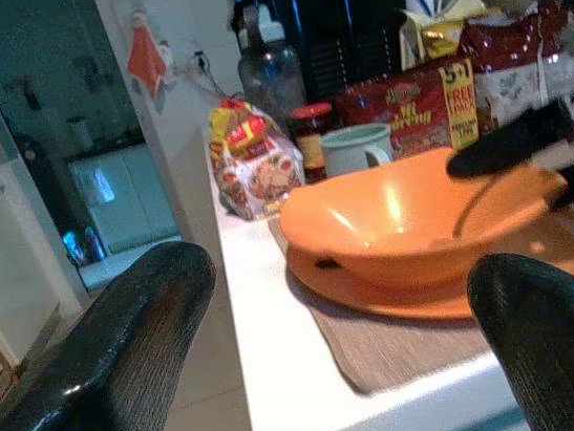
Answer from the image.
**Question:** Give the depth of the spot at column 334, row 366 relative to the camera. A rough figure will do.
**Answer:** 24 cm

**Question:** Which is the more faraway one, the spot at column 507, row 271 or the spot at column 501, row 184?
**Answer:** the spot at column 501, row 184

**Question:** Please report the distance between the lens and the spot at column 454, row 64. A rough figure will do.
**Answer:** 55 cm

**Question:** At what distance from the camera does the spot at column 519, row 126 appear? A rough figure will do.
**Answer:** 24 cm

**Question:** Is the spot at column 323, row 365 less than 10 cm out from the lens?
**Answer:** no

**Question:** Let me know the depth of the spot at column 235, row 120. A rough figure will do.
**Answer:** 53 cm

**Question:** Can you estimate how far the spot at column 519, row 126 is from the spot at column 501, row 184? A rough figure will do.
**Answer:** 8 cm

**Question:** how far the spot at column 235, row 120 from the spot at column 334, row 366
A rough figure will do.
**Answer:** 36 cm

